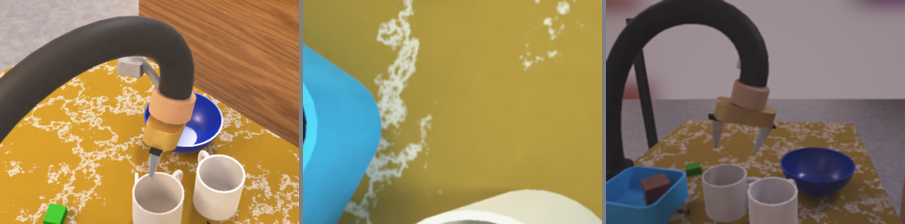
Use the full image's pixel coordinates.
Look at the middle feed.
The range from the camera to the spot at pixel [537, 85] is 10.5 in.
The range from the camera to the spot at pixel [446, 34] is 11.2 in.
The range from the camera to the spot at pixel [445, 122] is 11.1 in.
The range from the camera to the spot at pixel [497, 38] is 10.8 in.
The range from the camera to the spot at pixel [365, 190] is 11.7 in.
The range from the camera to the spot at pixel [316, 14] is 12.2 in.
